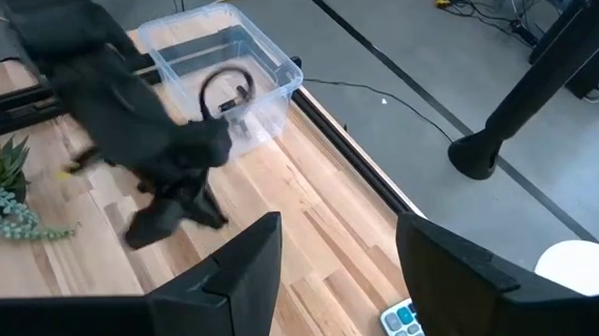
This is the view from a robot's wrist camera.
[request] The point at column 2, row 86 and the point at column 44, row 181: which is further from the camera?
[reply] The point at column 2, row 86
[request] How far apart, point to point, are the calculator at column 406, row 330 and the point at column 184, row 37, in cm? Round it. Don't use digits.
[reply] Sixty-four centimetres
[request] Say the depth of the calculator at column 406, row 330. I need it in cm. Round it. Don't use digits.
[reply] Forty-nine centimetres
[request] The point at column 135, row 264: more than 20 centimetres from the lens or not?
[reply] Yes
